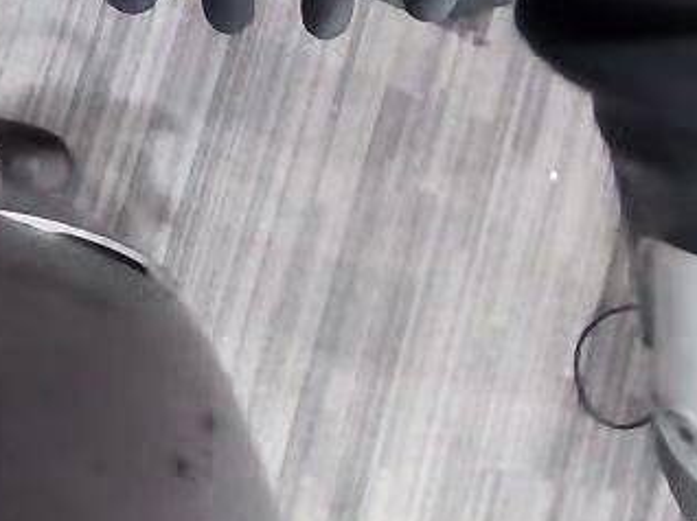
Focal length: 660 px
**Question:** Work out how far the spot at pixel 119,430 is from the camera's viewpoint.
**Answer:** approx. 131 millimeters

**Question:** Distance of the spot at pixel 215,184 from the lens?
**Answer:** approx. 628 millimeters

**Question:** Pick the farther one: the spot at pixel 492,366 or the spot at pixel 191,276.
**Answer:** the spot at pixel 492,366

